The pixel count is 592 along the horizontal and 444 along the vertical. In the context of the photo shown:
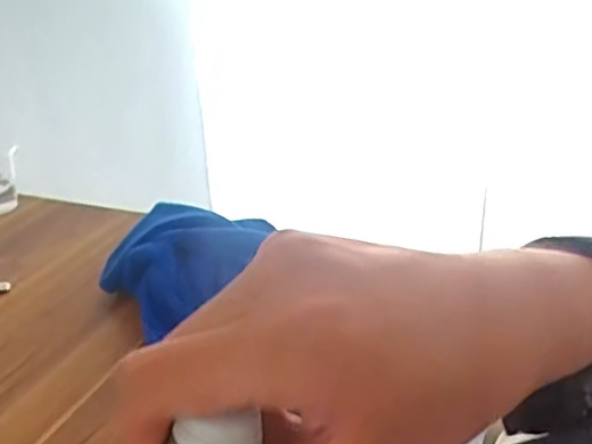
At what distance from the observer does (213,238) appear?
0.570 m

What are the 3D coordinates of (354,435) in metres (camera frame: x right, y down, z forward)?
(0.015, 0.054, 0.165)

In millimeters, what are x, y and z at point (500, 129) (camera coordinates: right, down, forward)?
(351, -159, 1128)

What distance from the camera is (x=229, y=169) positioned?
158.7 centimetres

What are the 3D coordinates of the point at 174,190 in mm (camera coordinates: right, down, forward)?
(-216, -56, 1168)

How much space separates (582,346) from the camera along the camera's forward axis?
0.694 ft

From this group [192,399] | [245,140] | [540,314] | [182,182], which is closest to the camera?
[192,399]

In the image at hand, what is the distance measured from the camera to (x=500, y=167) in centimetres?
126.6

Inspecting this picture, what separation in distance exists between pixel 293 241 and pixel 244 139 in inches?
51.02

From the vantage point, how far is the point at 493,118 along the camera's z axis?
107.8 centimetres

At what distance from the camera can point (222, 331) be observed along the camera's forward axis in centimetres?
16.6

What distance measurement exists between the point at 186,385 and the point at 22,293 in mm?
532

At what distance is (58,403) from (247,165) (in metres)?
1.055

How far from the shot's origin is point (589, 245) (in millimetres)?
232

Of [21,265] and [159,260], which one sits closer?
[159,260]

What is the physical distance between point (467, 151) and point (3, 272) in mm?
812

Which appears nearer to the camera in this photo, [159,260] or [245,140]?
[159,260]

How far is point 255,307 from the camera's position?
168mm

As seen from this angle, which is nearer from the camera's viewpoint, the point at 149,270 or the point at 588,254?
the point at 588,254

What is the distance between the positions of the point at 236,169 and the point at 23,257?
0.892 m

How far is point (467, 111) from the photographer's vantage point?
1.019 metres

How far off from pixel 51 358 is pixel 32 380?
0.028 m

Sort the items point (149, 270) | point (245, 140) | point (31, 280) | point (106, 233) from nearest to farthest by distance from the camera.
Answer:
point (149, 270), point (31, 280), point (106, 233), point (245, 140)
